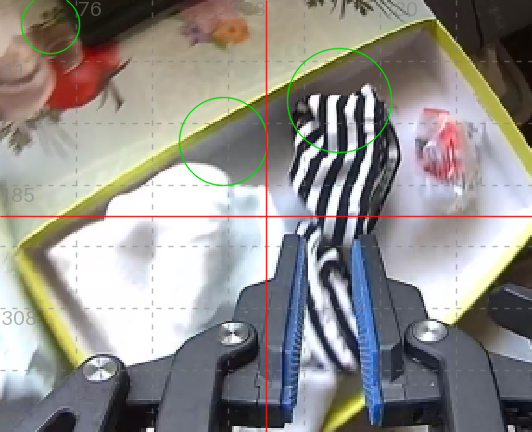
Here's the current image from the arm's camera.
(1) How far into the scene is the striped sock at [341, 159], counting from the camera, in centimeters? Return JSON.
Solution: {"answer_cm": 21.3}
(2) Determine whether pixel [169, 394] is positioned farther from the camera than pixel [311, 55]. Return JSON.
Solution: {"answer": false}
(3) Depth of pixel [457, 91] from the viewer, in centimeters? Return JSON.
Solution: {"answer_cm": 26.5}
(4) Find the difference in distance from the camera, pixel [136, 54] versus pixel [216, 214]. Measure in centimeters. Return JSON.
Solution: {"answer_cm": 5.6}
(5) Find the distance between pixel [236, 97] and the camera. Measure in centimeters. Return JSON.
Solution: {"answer_cm": 25.0}
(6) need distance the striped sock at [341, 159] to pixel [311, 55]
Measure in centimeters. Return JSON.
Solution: {"answer_cm": 9.2}
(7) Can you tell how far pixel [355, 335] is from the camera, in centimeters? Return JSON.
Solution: {"answer_cm": 19.3}
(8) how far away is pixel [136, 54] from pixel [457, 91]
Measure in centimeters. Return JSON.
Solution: {"answer_cm": 21.4}
